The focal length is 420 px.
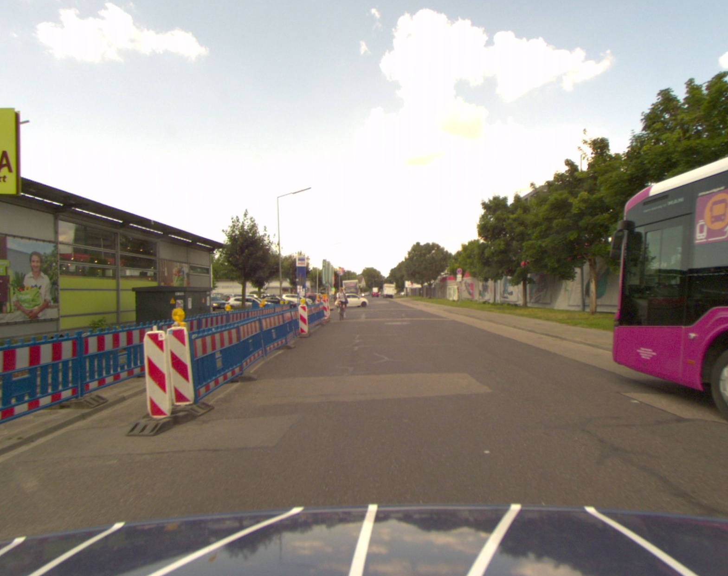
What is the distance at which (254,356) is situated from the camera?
31.1ft

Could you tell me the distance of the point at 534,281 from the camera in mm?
30517

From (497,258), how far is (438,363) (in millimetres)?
22614

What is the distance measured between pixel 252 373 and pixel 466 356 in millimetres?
5176

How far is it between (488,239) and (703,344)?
1065 inches

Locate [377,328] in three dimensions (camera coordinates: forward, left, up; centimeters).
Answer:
(1872, -64, -181)

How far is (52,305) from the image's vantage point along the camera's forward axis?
49.9ft

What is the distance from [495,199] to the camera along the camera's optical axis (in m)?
32.5

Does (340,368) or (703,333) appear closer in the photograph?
(703,333)

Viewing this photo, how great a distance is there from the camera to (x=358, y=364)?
32.5ft

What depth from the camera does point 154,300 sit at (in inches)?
703

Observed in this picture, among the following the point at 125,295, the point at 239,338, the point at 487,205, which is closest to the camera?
the point at 239,338

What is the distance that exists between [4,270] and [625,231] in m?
16.7

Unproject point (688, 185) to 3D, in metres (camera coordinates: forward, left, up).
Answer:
(5.63, -4.40, 1.38)

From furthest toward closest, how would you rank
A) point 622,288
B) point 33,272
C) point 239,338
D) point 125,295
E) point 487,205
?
point 487,205 > point 125,295 > point 33,272 > point 239,338 > point 622,288

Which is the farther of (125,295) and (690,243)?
(125,295)

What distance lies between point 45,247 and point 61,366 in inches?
452

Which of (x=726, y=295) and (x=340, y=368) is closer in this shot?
(x=726, y=295)

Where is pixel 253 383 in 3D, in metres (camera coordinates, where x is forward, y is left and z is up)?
(7.95, 2.07, -1.80)

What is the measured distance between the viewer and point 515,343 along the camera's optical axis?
13217mm

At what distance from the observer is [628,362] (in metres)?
6.68

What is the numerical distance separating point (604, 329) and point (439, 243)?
60974 millimetres

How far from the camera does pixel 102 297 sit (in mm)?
18180
